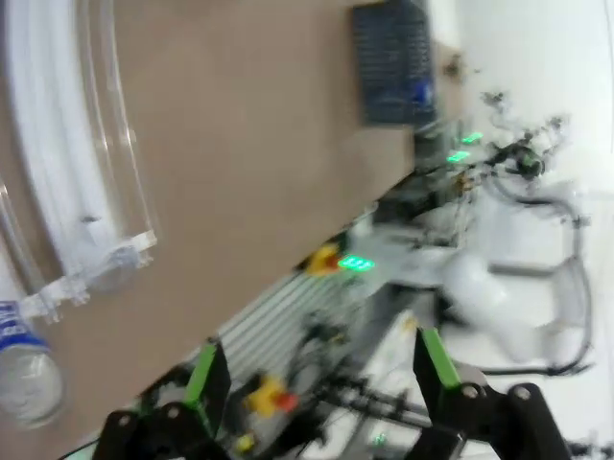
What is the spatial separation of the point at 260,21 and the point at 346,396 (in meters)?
0.976

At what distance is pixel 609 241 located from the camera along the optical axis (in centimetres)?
311.6

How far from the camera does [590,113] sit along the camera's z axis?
2717mm

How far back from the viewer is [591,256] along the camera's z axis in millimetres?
3332

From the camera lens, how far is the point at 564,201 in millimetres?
715

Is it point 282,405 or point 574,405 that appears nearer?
point 282,405

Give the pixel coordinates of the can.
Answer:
(29,379)

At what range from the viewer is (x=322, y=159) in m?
0.609

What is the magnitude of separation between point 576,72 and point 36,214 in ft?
13.957

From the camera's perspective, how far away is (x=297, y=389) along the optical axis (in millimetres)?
886

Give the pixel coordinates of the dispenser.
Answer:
(67,192)

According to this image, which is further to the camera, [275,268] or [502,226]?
[502,226]

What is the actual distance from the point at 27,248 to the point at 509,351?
38.22 inches

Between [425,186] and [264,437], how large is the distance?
2.259m

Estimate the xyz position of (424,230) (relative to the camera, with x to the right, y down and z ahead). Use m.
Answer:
(0.975, -0.044, 2.835)

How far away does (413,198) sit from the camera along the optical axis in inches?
104.95

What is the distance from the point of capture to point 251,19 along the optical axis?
409mm

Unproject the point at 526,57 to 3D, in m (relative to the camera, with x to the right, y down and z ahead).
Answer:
(2.327, -1.917, 2.866)

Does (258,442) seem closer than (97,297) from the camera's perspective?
No
